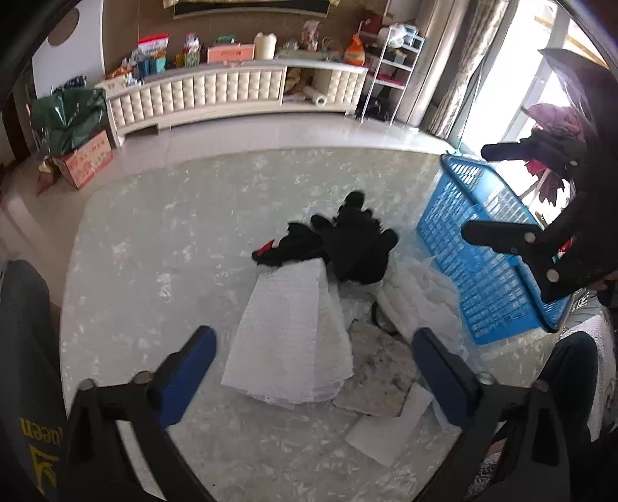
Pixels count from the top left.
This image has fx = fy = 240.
[request] is the point at (358, 353) behind the point at (266, 91) depth-wise
True or false?
[reply] False
[request] Which of the point at (343, 85) and the point at (194, 364) is at the greater distance from the camera?
[reply] The point at (343, 85)
[request] When you look at this picture and think about how far things are from the camera, which would you say is nearer, the point at (352, 140) or the point at (370, 193)?
[reply] The point at (370, 193)
[request] Depth estimate for the point at (365, 385), please. [centimeters]
[reply] 21.1 centimeters
[request] Please give distance of the point at (358, 353) from the point at (370, 193). [centimeters]
[reply] 27.4 centimeters
[request] Straight-line distance, the point at (352, 140) to the point at (194, 364) (centimeters)?
[reply] 158.5 centimeters
